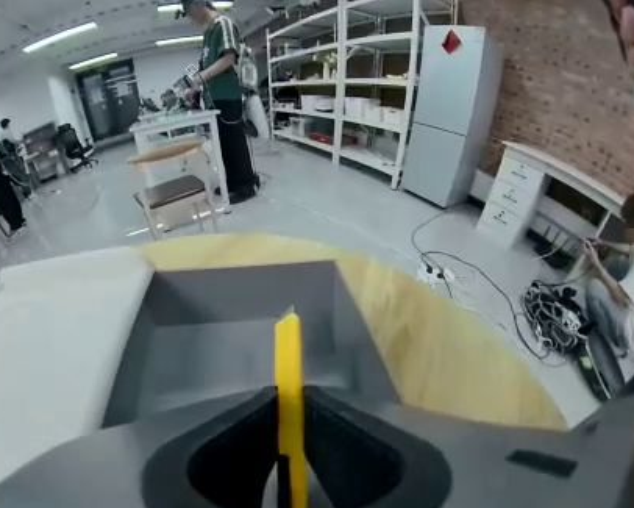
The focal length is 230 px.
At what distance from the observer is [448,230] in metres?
1.869

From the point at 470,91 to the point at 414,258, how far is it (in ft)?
4.570

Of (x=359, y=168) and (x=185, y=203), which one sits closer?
(x=185, y=203)

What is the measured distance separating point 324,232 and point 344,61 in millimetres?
2163

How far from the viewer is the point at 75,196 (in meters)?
2.292

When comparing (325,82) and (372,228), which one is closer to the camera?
(372,228)

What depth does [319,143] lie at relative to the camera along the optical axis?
333.8cm

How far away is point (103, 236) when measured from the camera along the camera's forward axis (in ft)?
4.990

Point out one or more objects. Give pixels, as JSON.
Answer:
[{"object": "white lid", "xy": [30, 358]}, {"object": "yellow stick", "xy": [289, 391]}, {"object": "grey box", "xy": [233, 319]}]

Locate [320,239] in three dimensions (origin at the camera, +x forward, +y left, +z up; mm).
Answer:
(1644, -28, 98)

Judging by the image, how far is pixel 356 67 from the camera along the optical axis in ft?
9.437

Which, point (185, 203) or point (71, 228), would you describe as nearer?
point (185, 203)

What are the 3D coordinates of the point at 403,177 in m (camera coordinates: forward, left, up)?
(2.348, -0.890, 0.782)

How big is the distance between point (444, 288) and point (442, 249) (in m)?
0.439

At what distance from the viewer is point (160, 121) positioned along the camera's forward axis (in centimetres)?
129.1

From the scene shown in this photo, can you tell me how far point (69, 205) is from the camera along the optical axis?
2.064 m

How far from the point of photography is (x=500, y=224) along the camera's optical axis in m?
1.746

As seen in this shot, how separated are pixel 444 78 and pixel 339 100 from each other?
1325mm
